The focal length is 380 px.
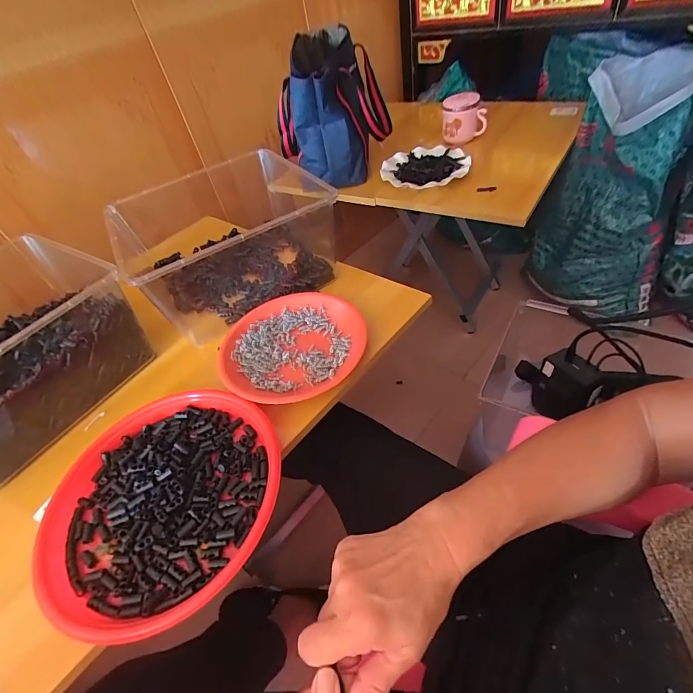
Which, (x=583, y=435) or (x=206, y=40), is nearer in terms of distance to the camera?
(x=583, y=435)

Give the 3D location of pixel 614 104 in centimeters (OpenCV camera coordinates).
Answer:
(49.1, -44.3, 68.9)

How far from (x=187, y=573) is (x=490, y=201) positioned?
1.135 m

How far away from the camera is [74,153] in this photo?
2.449ft

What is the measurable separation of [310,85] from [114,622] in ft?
2.508

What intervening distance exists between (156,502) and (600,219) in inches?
38.48

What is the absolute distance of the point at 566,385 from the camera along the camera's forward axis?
1.785 ft

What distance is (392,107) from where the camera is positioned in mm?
1023

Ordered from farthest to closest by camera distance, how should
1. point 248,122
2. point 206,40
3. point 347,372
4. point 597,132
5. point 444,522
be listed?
1. point 248,122
2. point 206,40
3. point 597,132
4. point 347,372
5. point 444,522

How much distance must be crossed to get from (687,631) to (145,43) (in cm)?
107.7

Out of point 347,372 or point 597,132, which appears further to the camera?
point 597,132

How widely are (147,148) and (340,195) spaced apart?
1.380 feet

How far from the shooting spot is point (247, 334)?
1.742 feet

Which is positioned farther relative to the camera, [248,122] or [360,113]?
[248,122]

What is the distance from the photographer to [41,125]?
69.4 cm

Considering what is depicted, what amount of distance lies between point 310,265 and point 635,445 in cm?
50.1

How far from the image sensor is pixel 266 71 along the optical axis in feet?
2.681

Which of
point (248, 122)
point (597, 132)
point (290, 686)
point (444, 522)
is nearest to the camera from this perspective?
point (444, 522)

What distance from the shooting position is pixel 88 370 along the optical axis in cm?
47.0

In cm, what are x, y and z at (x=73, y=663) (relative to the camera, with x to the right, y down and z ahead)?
(-22.5, 26.1, 30.9)

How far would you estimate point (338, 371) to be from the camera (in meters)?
0.472

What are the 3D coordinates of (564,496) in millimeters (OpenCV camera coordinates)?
(172, 118, 296)

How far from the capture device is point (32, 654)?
318 mm
